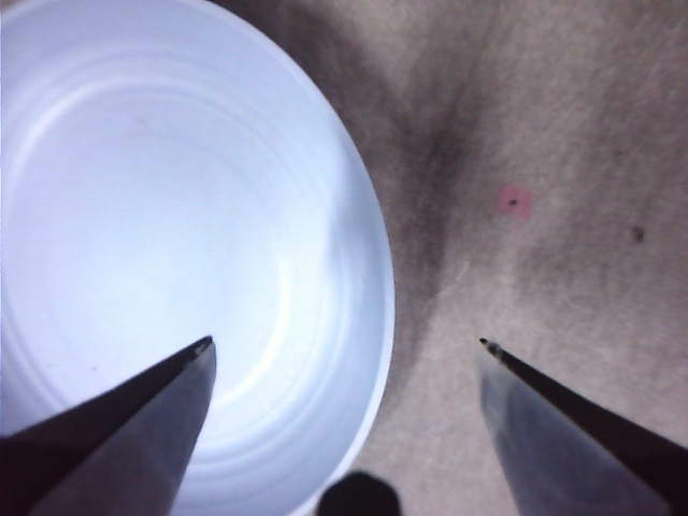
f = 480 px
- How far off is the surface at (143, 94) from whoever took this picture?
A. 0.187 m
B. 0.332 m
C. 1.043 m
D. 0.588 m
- A
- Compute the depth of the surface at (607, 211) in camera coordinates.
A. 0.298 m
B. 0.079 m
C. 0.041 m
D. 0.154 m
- D
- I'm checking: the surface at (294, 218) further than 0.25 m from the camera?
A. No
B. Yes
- A
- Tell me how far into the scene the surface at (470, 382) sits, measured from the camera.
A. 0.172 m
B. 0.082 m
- A
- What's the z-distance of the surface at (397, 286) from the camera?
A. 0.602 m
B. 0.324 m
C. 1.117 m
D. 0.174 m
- D
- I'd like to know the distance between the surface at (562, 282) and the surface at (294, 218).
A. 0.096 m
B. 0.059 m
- A
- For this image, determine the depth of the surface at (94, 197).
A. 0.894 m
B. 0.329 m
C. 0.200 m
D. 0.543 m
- C
